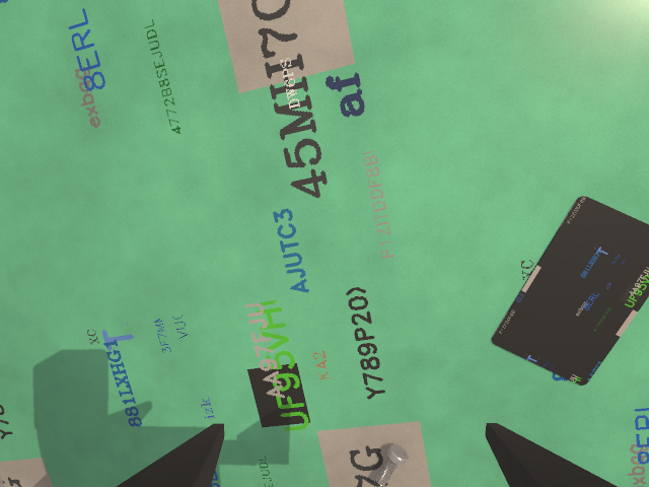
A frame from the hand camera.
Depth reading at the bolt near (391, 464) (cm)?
21.1
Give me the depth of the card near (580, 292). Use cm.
18.7
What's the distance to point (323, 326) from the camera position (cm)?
20.9
